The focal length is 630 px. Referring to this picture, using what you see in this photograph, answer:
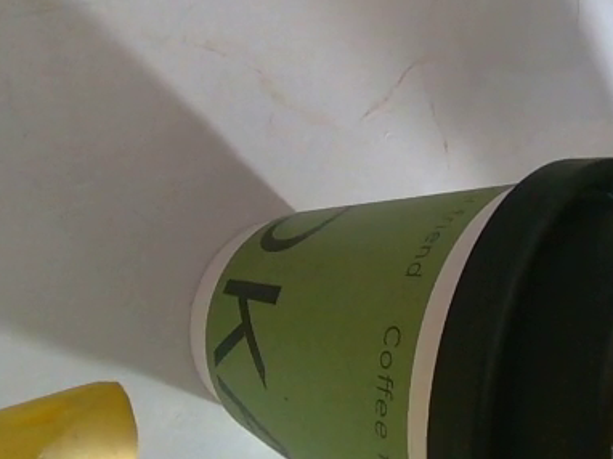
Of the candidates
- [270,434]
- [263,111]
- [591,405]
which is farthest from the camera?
[263,111]

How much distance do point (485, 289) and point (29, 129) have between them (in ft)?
0.378

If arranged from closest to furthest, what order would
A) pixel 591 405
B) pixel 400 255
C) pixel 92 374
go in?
pixel 591 405 → pixel 400 255 → pixel 92 374

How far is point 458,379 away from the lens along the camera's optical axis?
9.1 cm

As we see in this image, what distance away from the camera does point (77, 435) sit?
0.084m

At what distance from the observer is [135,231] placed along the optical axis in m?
0.172

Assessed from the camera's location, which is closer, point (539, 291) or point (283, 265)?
point (539, 291)

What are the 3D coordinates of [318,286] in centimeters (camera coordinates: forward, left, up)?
(13.0, -0.3, -1.1)

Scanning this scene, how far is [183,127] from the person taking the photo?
0.584 feet

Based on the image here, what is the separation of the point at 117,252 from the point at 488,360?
0.360ft

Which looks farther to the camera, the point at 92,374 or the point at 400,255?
the point at 92,374

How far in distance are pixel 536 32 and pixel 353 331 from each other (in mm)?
228

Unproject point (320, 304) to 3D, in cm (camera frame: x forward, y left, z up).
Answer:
(12.6, -0.3, -1.4)

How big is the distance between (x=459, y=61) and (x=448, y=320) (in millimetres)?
179

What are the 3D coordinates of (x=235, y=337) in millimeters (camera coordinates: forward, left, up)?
(153, 16, -25)

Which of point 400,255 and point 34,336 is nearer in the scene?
point 400,255

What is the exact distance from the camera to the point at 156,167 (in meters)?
0.174

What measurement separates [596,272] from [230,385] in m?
0.098

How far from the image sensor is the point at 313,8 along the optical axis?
20.3 cm

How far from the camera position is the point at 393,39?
0.744 feet

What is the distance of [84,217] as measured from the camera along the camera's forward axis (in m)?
0.163

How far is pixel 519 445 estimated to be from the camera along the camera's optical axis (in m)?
0.087

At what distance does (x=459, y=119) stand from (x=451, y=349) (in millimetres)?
175
